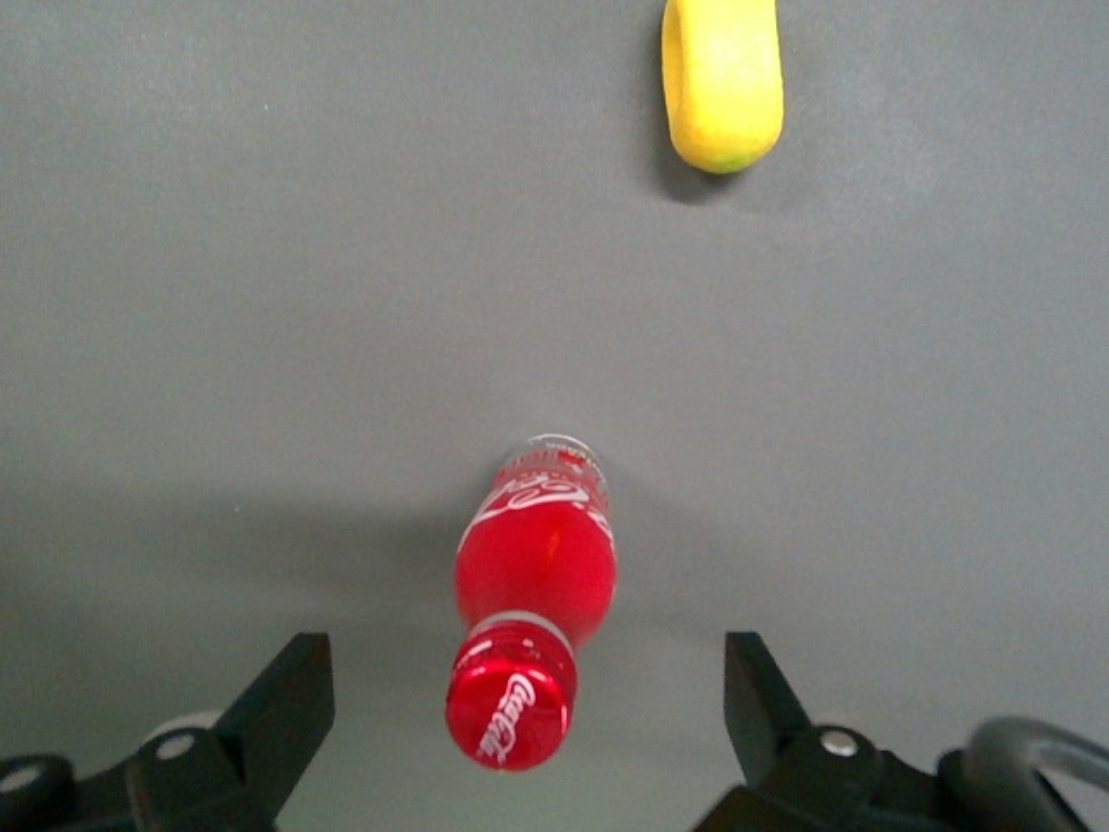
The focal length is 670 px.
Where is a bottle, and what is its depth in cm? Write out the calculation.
Position in the image: (538, 553)
Edge pixels: (455, 597), (609, 608)
Size in pixels = √((609 - 455)² + (608 - 597)²) = 154 px
Real size ≈ 4.5 cm
Depth = focal length · real size / size in pixels = 670 · 4.5 / 154 = 19.6 cm
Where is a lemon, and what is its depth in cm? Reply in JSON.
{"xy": [721, 61], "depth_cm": 24.6}
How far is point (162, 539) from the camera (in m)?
0.33
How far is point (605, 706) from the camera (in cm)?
33.8
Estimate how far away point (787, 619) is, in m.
0.33
